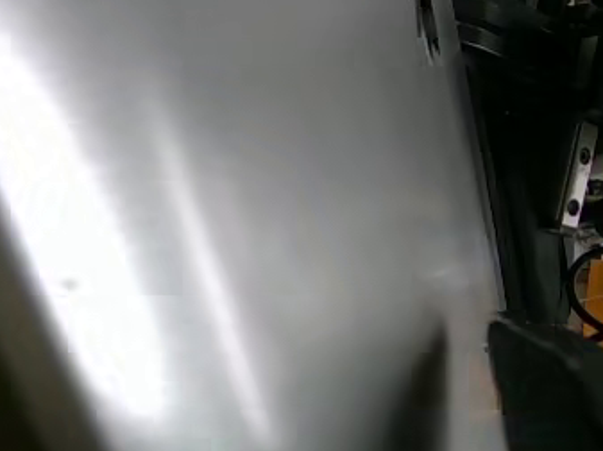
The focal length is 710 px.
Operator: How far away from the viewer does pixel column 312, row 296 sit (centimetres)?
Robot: 6.9 centimetres
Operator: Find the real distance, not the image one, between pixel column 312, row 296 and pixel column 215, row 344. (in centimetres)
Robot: 1.5 centimetres
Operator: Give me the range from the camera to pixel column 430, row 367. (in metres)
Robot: 0.095 metres
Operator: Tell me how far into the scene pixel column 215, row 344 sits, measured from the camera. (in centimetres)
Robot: 5.7 centimetres
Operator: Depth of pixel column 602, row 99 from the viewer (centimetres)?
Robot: 25.4 centimetres
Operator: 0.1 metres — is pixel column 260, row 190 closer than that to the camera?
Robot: Yes
